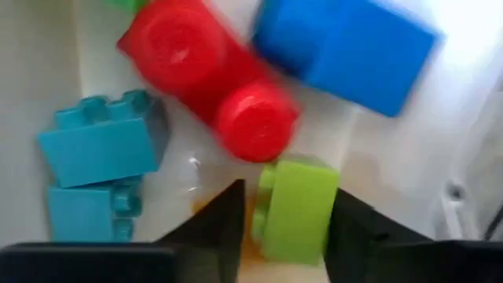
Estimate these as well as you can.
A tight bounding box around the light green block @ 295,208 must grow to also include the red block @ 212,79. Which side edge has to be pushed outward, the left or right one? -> Left.
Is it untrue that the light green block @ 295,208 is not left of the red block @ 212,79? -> No.
